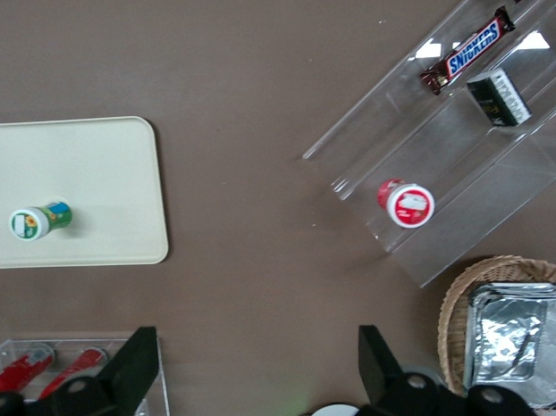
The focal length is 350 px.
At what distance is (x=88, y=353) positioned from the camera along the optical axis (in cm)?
66.9

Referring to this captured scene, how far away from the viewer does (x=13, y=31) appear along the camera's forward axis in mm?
570

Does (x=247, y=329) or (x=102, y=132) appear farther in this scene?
(x=247, y=329)

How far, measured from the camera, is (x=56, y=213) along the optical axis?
59.5 centimetres

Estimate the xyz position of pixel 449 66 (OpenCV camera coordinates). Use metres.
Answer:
(0.253, -0.209, 0.503)

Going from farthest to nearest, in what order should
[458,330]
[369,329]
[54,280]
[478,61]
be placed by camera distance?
[54,280]
[458,330]
[478,61]
[369,329]

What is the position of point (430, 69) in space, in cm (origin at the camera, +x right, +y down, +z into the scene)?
(23.0, -21.0, 51.5)

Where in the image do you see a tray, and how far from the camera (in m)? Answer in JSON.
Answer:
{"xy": [98, 165], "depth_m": 0.609}

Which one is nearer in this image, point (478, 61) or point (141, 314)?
point (478, 61)

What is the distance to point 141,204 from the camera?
61.9 cm

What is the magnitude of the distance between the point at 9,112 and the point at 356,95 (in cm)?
59.6

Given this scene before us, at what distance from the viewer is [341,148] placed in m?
0.584

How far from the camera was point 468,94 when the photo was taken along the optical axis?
0.548 meters

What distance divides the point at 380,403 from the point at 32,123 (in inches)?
28.02

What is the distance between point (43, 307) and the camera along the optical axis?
0.675m

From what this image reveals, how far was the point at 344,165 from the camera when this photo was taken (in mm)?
590

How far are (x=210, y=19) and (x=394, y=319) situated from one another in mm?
617

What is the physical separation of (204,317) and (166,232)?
18.0 centimetres
